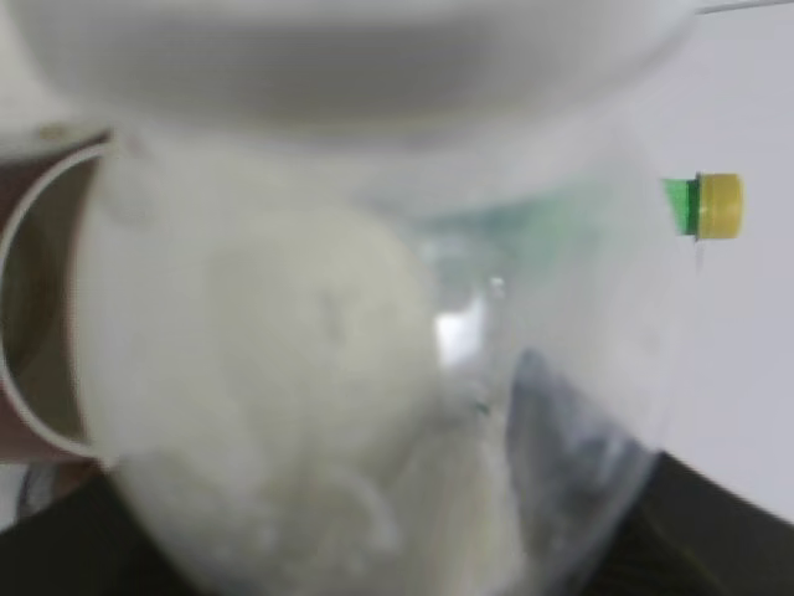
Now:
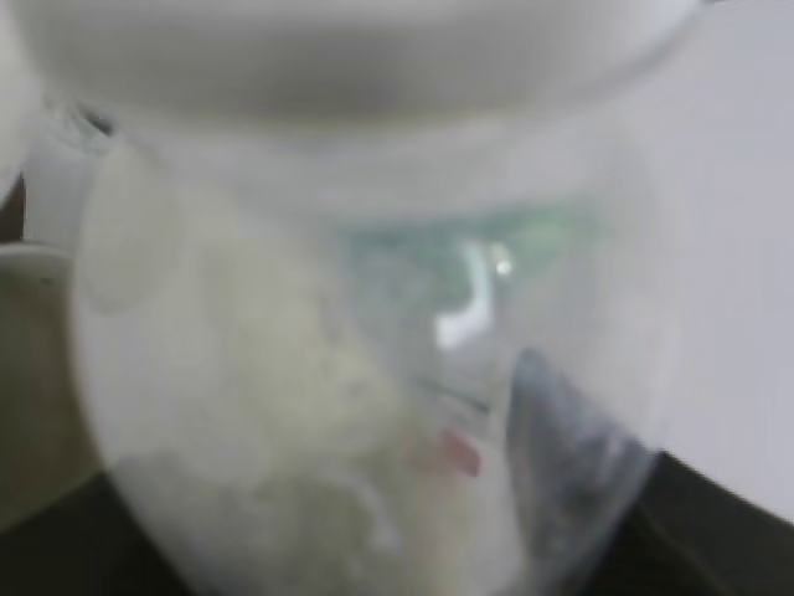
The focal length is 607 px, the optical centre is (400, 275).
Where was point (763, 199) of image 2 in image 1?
out of view
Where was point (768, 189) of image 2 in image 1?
out of view
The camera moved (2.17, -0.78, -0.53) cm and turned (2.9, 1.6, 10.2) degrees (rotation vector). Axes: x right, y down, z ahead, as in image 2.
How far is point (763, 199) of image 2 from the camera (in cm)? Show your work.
In image 1: out of view, so can't triangulate
Depth ≈ 27.8 cm
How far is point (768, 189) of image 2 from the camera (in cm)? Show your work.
In image 1: out of view, so can't triangulate
Depth ≈ 27.9 cm
